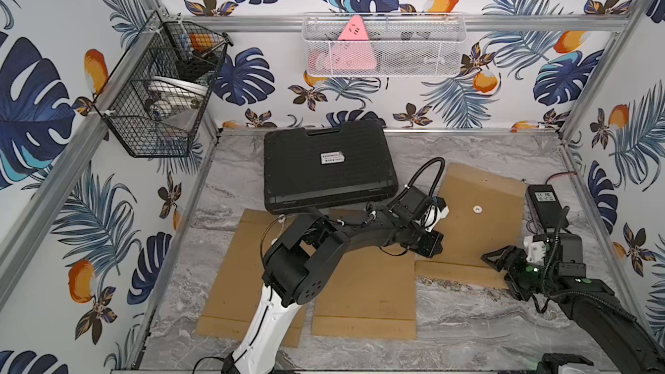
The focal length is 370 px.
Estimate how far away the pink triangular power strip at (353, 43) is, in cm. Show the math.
Actual size ≈ 12.9 cm
Edge pixels: (353, 16), (353, 70)
Size in pixels = 70 - 16 = 54 px
Distance from the camera = focal length * actual size / size in pixels = 370 * 12.9 / 54 = 88.4 cm
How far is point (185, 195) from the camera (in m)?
1.122
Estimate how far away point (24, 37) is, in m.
0.586
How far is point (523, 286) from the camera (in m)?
0.774
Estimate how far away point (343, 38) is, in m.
0.916
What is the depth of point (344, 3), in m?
0.932
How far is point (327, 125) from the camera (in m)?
1.281
